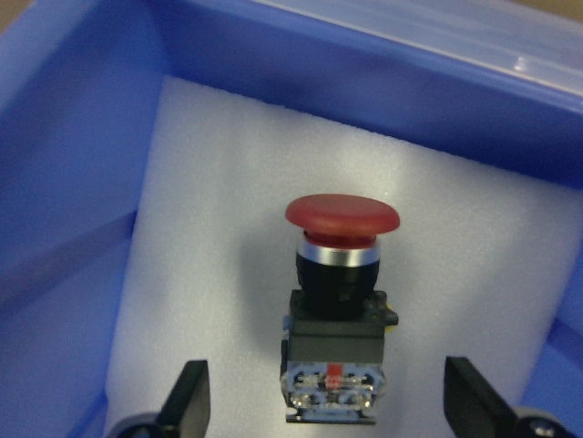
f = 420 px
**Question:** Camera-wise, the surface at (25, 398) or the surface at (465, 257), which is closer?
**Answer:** the surface at (25, 398)

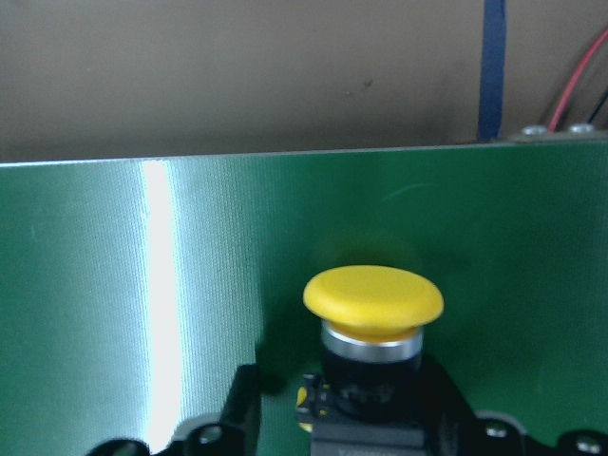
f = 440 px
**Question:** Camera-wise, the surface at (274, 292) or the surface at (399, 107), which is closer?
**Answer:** the surface at (274, 292)

